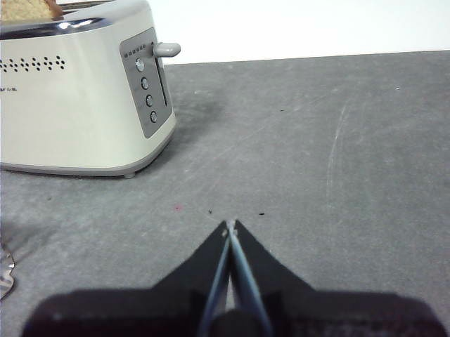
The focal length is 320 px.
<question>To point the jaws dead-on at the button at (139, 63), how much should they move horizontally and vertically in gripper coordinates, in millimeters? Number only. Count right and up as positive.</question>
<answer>-99, 53</answer>
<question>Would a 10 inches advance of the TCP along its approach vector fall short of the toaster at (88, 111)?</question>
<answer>No</answer>
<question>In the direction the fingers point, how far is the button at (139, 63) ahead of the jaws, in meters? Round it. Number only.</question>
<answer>0.26</answer>
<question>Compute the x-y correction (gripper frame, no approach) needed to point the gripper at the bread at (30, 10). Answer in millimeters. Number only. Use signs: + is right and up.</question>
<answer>-208, 105</answer>
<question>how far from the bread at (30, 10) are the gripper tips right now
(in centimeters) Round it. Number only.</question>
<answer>35</answer>
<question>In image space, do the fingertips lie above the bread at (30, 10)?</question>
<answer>No</answer>
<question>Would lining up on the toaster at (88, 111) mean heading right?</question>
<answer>No</answer>
